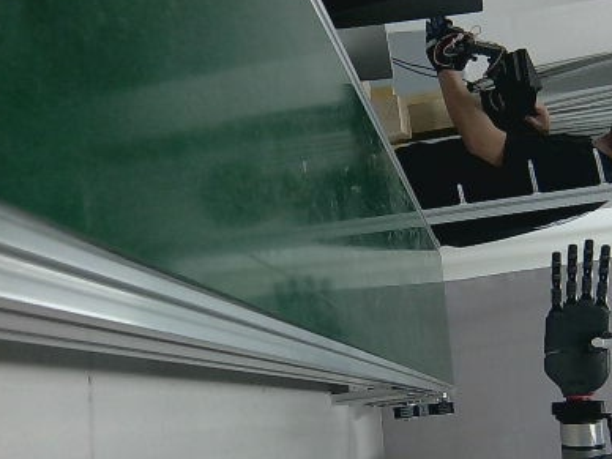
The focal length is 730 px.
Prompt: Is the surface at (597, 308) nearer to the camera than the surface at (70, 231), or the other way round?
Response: The surface at (70, 231).

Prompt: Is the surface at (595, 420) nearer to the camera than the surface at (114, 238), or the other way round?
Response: The surface at (114, 238).

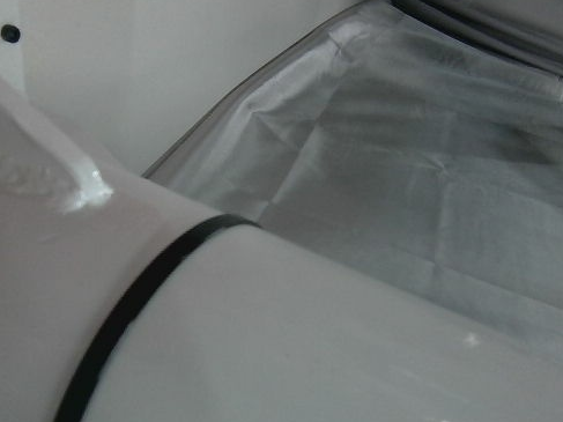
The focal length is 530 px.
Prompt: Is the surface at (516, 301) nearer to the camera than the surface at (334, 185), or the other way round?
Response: The surface at (516, 301).

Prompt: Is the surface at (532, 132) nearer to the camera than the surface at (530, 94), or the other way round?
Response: The surface at (532, 132).

